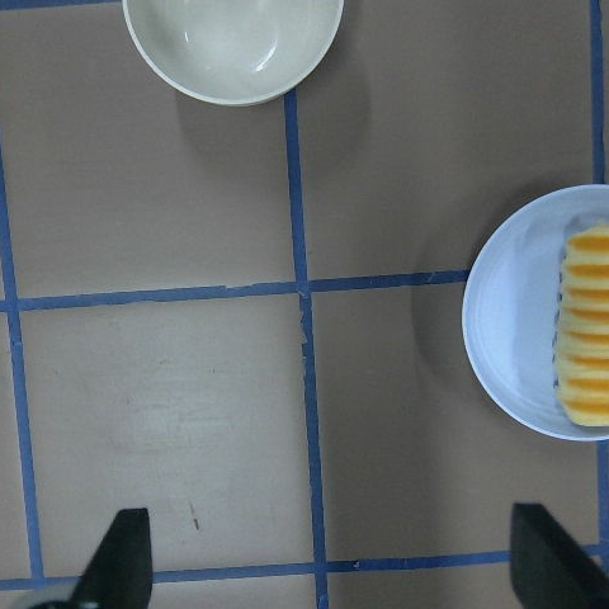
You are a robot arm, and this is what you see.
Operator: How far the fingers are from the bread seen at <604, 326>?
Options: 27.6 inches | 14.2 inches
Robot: 14.2 inches
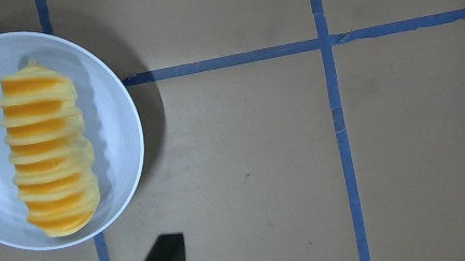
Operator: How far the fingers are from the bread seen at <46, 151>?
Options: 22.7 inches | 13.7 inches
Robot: 13.7 inches
